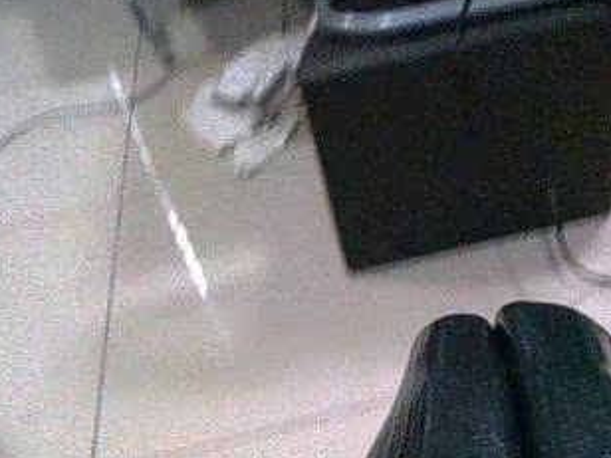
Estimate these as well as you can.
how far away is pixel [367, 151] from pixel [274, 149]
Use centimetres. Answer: About 40.4 cm
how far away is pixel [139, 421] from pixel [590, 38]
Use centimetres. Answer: About 69.9 cm
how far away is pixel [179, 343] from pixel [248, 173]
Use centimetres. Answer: About 36.3 cm
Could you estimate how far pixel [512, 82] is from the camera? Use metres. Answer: About 0.951 m
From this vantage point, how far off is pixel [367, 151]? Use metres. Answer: About 0.996 m
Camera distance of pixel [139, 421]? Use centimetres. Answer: About 100.6 cm
